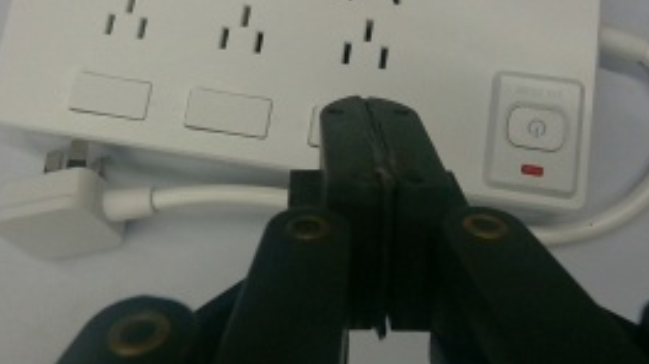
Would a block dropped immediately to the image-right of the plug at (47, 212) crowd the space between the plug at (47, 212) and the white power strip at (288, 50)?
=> yes
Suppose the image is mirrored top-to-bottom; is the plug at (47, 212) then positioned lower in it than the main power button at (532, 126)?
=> no
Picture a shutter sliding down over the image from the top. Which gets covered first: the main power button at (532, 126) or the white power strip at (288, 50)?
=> the white power strip
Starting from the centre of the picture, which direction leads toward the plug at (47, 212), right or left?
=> left
